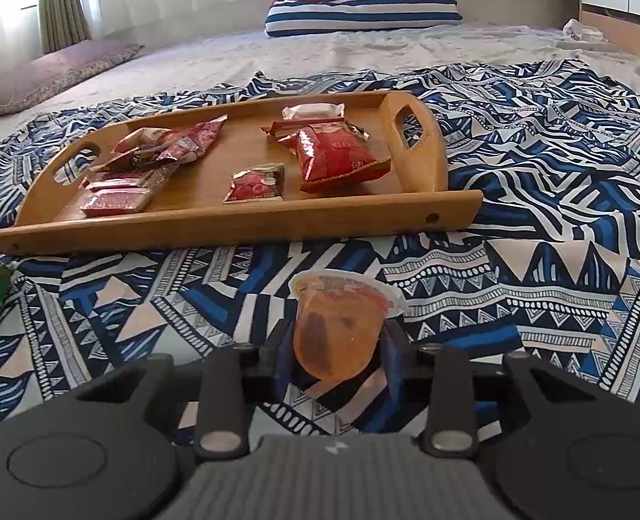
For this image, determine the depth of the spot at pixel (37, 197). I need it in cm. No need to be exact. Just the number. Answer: 29
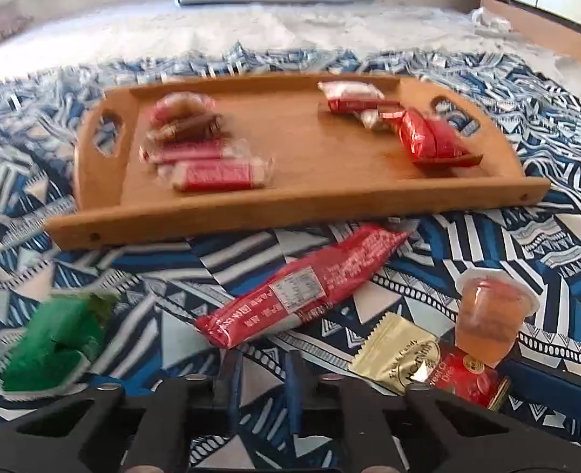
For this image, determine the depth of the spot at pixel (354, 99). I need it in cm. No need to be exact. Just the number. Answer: 37
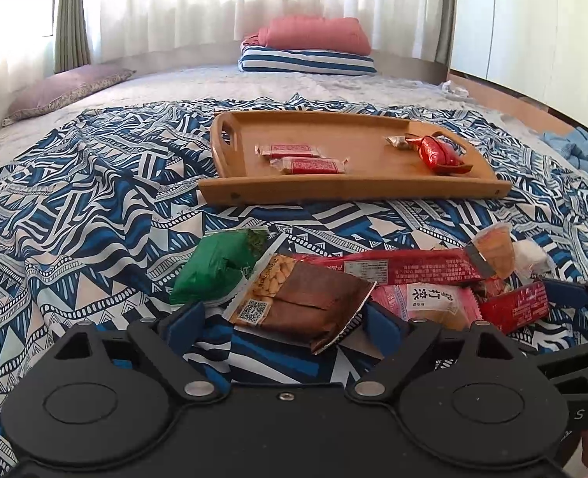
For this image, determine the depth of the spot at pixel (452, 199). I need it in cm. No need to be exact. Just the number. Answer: 30
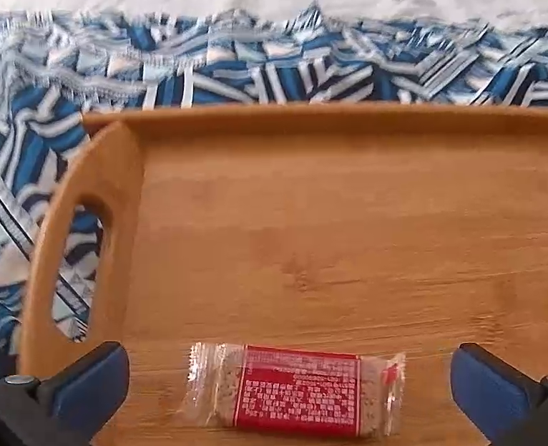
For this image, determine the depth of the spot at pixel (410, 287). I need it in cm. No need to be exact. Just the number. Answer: 25
